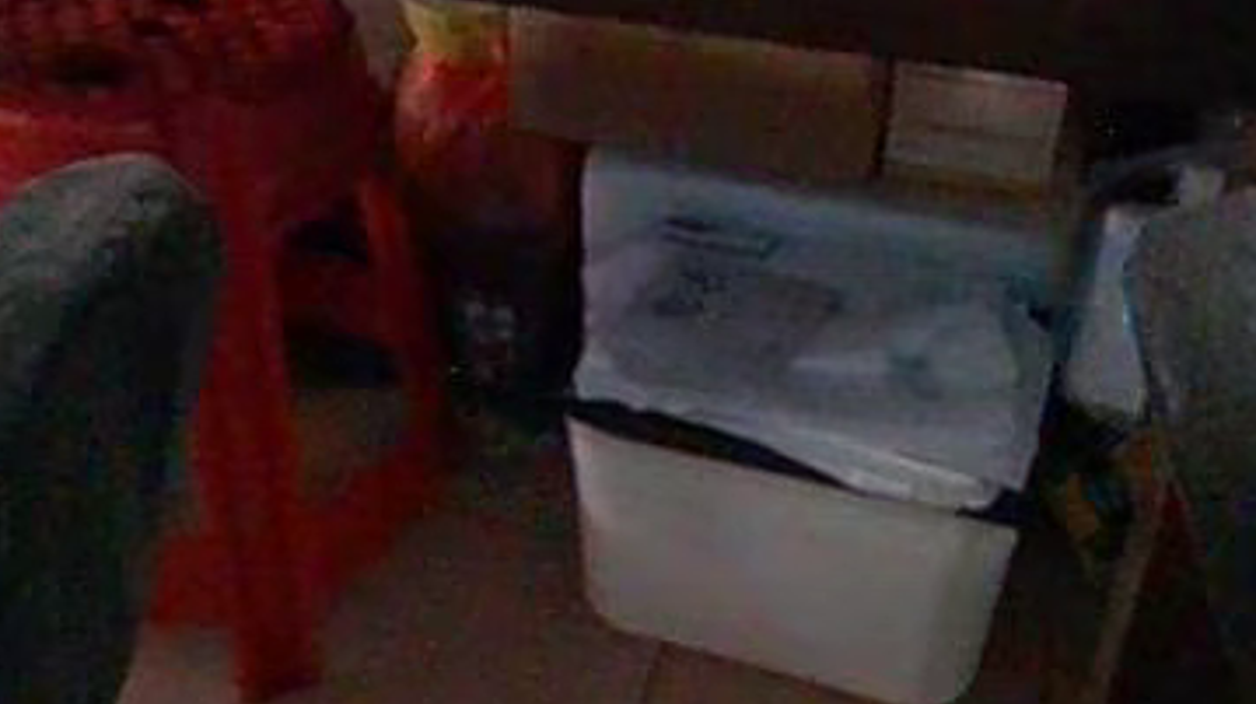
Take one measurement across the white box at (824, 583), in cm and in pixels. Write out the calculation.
Actual span ~ 28.7 cm
Edge pixels: (583, 525), (988, 623)
Span in the image = sqrt((988 - 583)**2 + (623 - 525)**2) = 417 px
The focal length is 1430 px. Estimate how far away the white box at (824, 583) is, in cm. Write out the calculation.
Distance from the camera = focal length * actual span / span in the image = 1430 * 28.7 / 417 = 98.4 cm
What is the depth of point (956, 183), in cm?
110.6
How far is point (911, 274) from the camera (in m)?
1.047
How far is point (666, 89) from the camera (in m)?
1.125
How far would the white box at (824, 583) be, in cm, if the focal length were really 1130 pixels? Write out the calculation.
Distance from the camera = focal length * actual span / span in the image = 1130 * 28.7 / 417 = 77.8 cm
